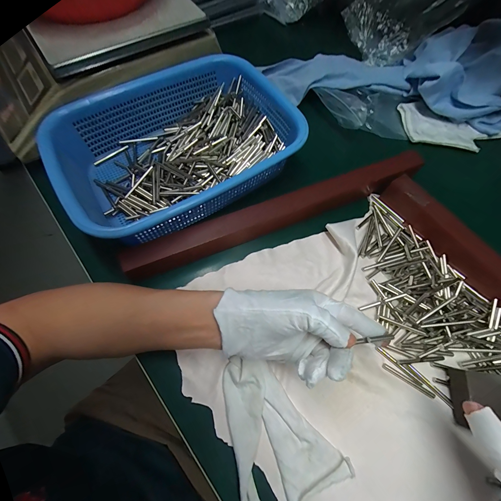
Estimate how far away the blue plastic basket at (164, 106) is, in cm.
31.3
